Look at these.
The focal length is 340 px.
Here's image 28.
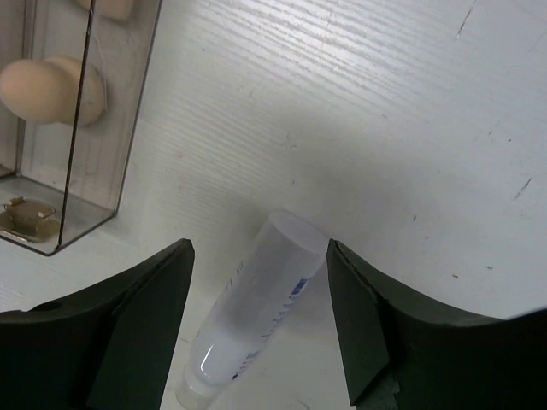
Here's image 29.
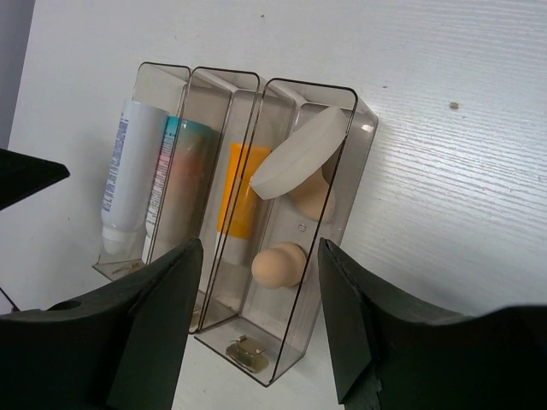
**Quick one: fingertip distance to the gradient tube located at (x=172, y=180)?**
7.6 in

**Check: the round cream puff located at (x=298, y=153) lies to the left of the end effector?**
No

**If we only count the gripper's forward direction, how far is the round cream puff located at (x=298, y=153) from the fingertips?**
3.4 in

